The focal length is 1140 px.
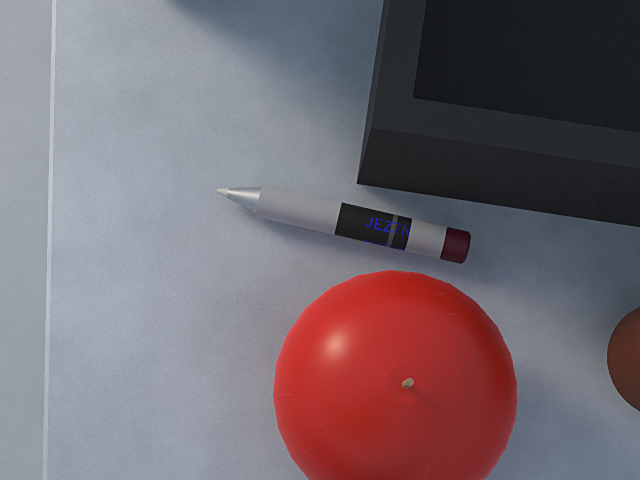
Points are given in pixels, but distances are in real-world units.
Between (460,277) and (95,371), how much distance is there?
0.462 feet

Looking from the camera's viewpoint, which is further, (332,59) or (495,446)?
(332,59)

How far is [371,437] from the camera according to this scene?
346 mm

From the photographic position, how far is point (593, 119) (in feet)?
1.445

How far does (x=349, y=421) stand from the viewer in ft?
1.140

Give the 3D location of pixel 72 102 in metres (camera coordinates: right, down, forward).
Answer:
(-0.096, -0.053, 0.438)

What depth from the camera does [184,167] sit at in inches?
17.12

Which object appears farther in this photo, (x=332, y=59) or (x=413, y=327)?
(x=332, y=59)

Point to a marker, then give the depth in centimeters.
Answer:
[353, 222], 42.0 centimeters

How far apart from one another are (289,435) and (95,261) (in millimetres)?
111

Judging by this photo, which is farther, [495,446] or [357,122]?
[357,122]

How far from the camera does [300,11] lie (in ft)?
1.471

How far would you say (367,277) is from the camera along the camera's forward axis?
1.229ft

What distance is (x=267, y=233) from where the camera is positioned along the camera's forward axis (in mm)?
431

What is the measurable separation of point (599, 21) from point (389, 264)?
12.8 centimetres

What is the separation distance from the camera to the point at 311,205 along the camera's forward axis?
1.380 feet

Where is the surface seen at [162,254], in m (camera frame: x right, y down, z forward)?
(-0.059, 0.005, 0.428)

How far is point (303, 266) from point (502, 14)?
12.7cm
